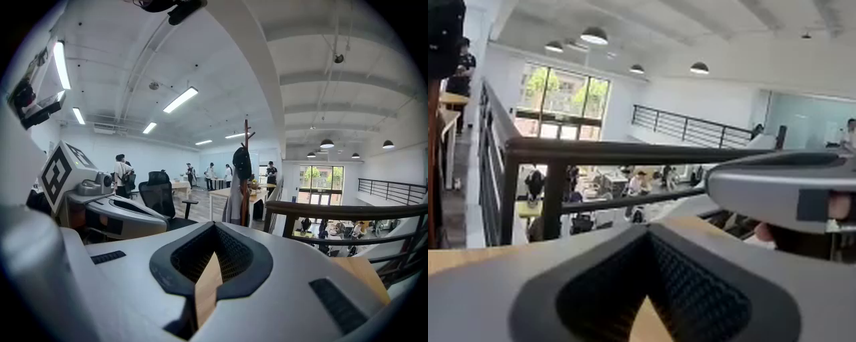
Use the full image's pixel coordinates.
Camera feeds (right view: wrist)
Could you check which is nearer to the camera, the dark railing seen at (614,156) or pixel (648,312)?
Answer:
It looks like pixel (648,312) is nearer.
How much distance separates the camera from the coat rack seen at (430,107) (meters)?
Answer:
It's about 0.60 m away.
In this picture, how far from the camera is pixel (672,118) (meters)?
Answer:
Roughly 6.24 m.
